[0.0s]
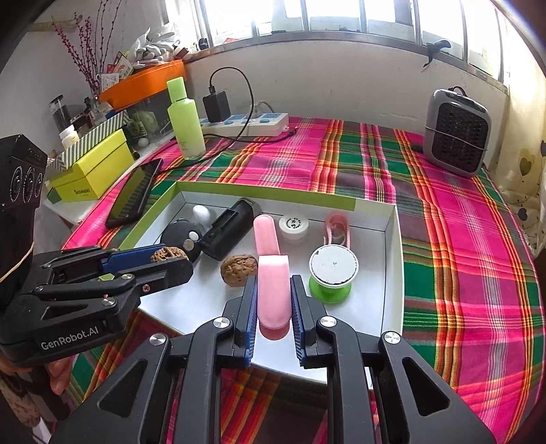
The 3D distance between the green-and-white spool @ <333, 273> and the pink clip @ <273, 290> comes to 1.8 inches.
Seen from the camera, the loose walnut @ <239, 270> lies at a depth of 6.0 inches.
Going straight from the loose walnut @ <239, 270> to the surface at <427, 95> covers 22.3 inches.
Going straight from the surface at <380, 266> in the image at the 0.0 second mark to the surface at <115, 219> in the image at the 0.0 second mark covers 13.5 inches.
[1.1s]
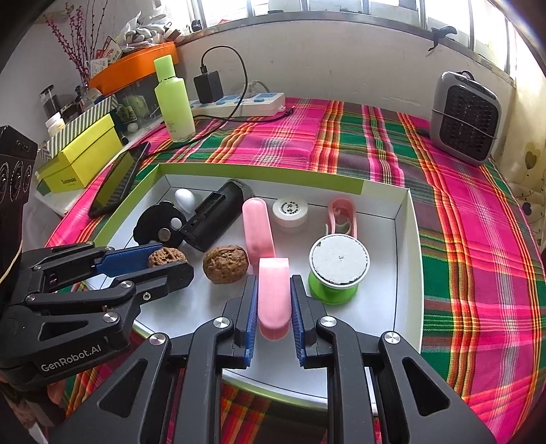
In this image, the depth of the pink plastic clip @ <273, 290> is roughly 4.2 inches.
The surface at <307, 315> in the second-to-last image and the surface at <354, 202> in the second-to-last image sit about 4.8 inches from each other.
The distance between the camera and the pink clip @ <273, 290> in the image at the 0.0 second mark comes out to 4.2 inches.
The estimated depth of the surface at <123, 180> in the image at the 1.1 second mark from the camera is 9.6 inches.
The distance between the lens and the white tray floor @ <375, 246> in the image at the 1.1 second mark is 5.7 inches.
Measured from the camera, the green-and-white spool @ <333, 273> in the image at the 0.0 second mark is 5.2 inches away.
